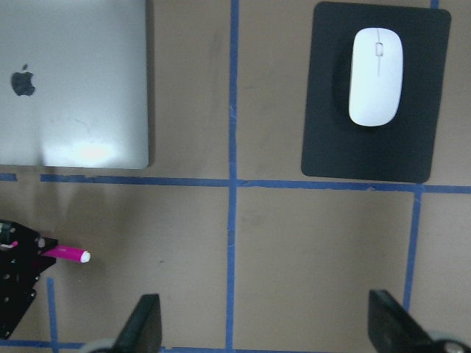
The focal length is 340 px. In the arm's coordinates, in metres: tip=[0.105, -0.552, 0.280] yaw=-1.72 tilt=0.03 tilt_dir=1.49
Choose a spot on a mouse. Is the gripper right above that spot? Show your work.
Mouse: at (377, 55)
Spot straight below the gripper: (252, 200)
Gap right in the image ≈ 0.143 m
Gap up in the image ≈ 0.171 m
Image right, in the arm's axes = (cos(yaw), sin(yaw)) = (cos(-1.72), sin(-1.72)) = (-0.149, -0.989)
Image up, in the arm's axes = (-sin(yaw), cos(yaw)) = (0.989, -0.149)
Move = gap right * image right + gap up * image up = 0.143 * (-0.149, -0.989) + 0.171 * (0.989, -0.149) = (0.148, -0.167) m
Goal = tip + move = (0.105, -0.552) + (0.148, -0.167) = (0.253, -0.719) m
Length of the move = sqrt(0.148^2 + (-0.167)^2) = 0.223 m
Lined up (within 0.02 m)? 0.223 >= 0.02, so no
